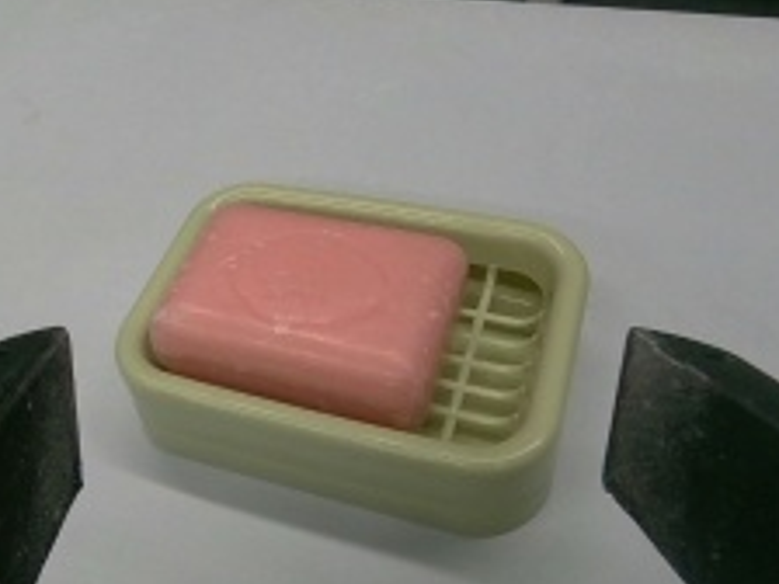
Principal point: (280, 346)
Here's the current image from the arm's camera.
Prompt: Estimate where the pink soap bar is relative to the camera in 3D, returning x, y, z in inches with axes x right, y up, z forward.
Response: [0.2, 0.3, 7.7]

